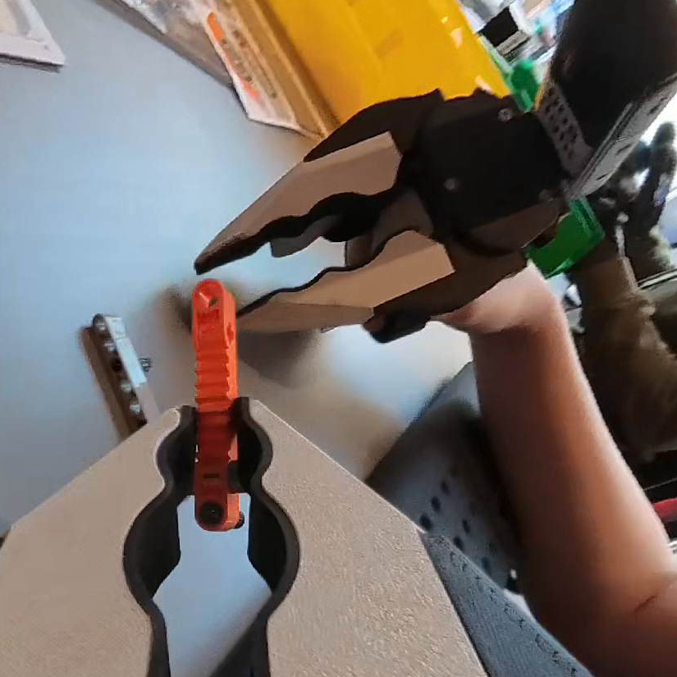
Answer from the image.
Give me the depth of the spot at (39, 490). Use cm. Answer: About 17.1 cm
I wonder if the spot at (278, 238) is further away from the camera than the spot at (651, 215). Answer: No
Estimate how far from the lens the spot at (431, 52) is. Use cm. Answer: About 57.7 cm
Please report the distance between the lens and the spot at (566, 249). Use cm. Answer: About 102.1 cm
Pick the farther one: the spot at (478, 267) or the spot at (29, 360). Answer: The spot at (478, 267)
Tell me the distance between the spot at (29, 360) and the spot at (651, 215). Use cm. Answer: About 108.7 cm
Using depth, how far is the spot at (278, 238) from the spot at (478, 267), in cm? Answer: About 8.7 cm
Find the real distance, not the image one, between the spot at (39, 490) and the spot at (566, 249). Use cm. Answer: About 94.3 cm
